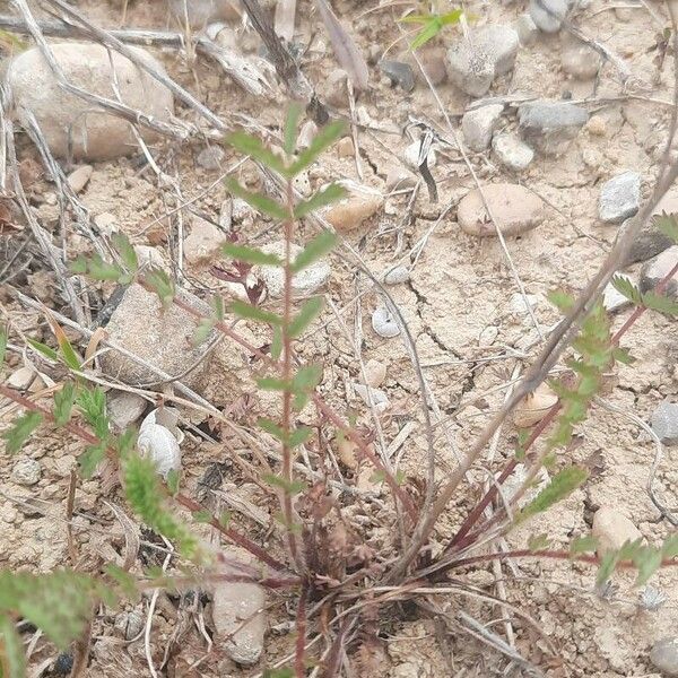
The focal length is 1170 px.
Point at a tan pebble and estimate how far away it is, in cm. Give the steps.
Location: (503, 209)
Opposite edges: (457, 214), (544, 207)
Apparent size = √((544 − 457)² + (214 − 207)²) = 87 px
Real size ≈ 3.0 cm
Distance = focal length × real size ÷ apparent size = 1170 × 3.0 ÷ 87 = 40.3 cm
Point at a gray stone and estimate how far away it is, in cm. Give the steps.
Location: (80, 112)
Opposite edges: (6, 83), (173, 112)
Apparent size = √((173 − 6)² + (112 − 83)²) = 169 px
Real size ≈ 6.0 cm
Distance = focal length × real size ÷ apparent size = 1170 × 6.0 ÷ 169 = 41.5 cm
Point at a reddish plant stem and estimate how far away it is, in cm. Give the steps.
Location: (316, 401)
Opposite edges: (140, 279), (416, 510)
Apparent size = √((416 − 140)² + (510 − 279)²) = 360 px
Real size ≈ 10.1 cm
Distance = focal length × real size ÷ apparent size = 1170 × 10.1 ÷ 360 = 32.8 cm
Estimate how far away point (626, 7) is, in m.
0.449
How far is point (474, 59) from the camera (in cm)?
43.7
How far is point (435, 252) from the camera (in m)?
0.409
